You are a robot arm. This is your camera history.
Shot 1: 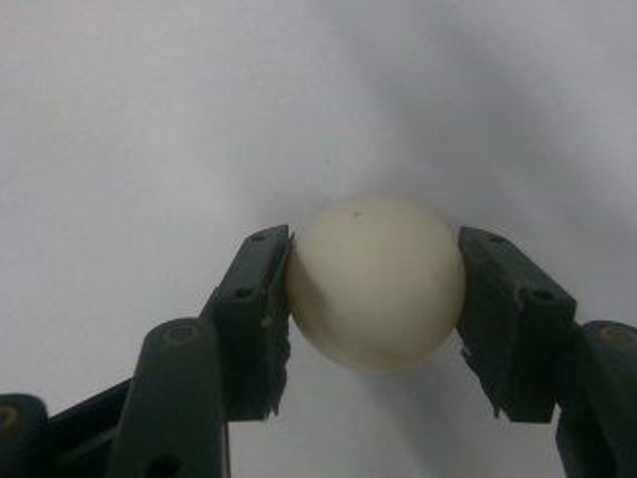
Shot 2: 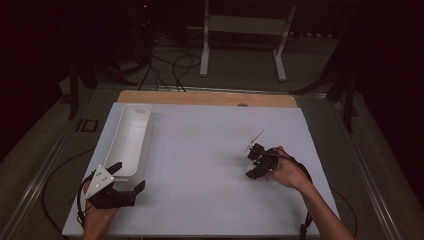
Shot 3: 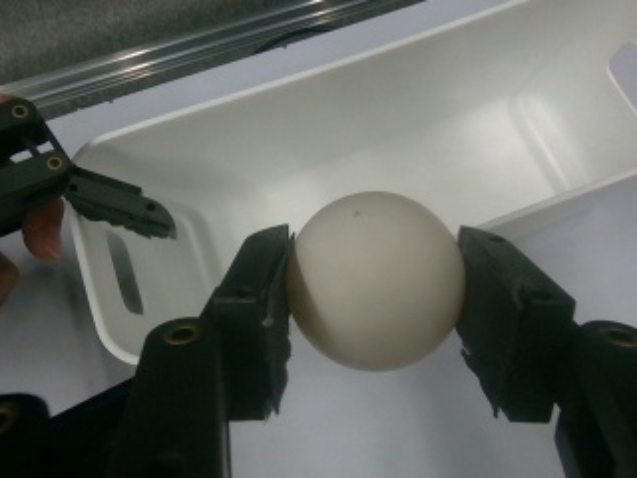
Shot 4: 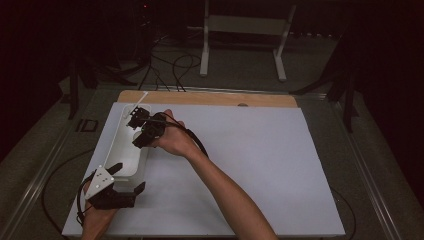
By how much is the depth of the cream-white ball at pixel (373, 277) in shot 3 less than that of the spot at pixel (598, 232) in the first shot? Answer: 6.0 cm.
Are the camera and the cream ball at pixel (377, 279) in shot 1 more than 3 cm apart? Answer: Yes.
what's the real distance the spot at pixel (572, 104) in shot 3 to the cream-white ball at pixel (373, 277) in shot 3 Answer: 25.4 cm.
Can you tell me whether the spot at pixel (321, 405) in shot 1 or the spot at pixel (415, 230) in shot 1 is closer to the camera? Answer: The spot at pixel (415, 230) in shot 1.
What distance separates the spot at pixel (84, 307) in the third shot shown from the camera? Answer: 25.9 cm.
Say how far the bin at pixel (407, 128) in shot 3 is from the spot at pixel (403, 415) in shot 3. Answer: 17.2 cm.
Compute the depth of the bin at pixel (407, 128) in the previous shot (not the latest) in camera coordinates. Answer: 27.6 cm.
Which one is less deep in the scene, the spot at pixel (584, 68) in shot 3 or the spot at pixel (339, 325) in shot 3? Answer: The spot at pixel (339, 325) in shot 3.
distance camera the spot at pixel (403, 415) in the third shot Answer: 23.4 cm.
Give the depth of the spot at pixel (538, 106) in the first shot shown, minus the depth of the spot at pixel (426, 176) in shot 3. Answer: -14.2 cm.
